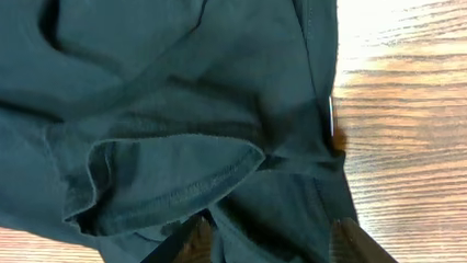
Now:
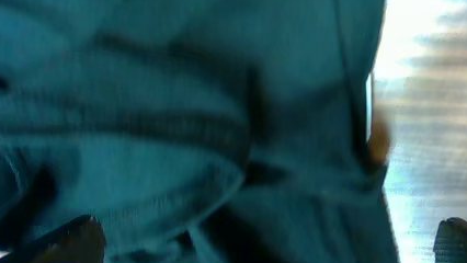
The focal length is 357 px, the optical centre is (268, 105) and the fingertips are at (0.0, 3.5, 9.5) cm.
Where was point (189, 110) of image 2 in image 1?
[227, 119]
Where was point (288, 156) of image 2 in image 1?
[283, 148]
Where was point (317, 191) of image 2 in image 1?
[302, 170]
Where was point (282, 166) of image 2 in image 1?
[279, 155]
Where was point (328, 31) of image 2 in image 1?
[303, 70]
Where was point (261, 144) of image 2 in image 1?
[263, 143]
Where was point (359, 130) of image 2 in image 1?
[325, 131]
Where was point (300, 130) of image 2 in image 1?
[290, 133]
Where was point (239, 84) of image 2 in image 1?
[251, 104]
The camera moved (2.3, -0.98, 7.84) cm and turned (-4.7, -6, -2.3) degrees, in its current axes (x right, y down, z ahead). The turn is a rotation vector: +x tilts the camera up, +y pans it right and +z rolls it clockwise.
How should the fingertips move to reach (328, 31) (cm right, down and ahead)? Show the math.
Same point in image 1: (303, 70)
Lens distortion: small
Corrected for the turn = (303, 70) rotated by (4.7, 6, 2.3) degrees = (344, 42)
Disparity in x = 344 - 328 = 16 px
Pixels from centre = 344 - 268 = 76 px
Depth = (focal length * move right - pixels from centre * move ahead) / disparity = (357 * 2.3 - 76 * 7.84) / 16 = (821.1 - 595.84) / 16 = 225.26 / 16 = 14.1 cm
Right of the camera = (x - centre x) * depth / focal length = (328 - 268) * 14.1 / 357 = 2.4 cm
Down from the camera = (y - centre y) * depth / focal length = (31 - 105) * 14.1 / 357 = -2.9 cm
Offset = (right, down, depth) - fingertips = (2.4, -2.9, 14.1) - (0.0, 3.5, 9.5) = (2.4, -6.4, 4.6) cm
Is that point where the fingertips would close? no
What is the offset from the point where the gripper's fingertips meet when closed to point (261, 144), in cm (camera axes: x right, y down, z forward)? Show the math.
Same point in image 1: (263, 143)
Lens distortion: small
Corrected for the turn = (263, 143) rotated by (4.7, 6, 2.3) degrees = (299, 114)
Disparity in x = 299 - 261 = 38 px
Pixels from centre = 299 - 268 = 31 px
Depth = (focal length * move right - pixels from centre * move ahead) / disparity = (357 * 2.3 - 31 * 7.84) / 38 = (821.1 - 243.04) / 38 = 578.06 / 38 = 15.2 cm
Right of the camera = (x - centre x) * depth / focal length = (261 - 268) * 15.2 / 357 = -0.3 cm
Down from the camera = (y - centre y) * depth / focal length = (144 - 105) * 15.2 / 357 = 1.7 cm
Offset = (right, down, depth) - fingertips = (-0.3, 1.7, 15.2) - (0.0, 3.5, 9.5) = (-0.3, -1.8, 5.7) cm
Is that point where the fingertips would close? no
